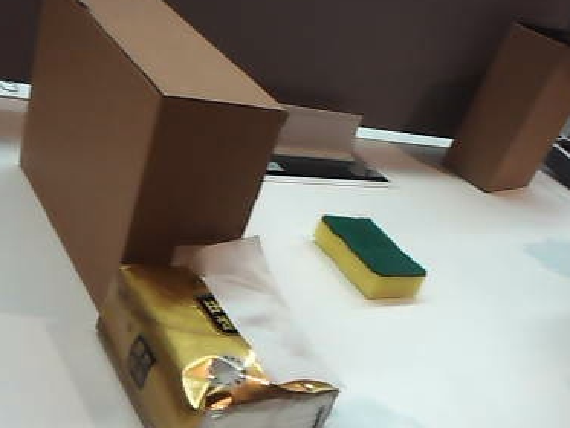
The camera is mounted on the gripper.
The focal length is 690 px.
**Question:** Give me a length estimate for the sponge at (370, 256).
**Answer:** About 12.0 cm

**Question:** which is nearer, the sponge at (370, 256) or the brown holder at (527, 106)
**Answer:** The sponge

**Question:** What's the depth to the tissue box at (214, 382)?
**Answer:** About 38.0 cm

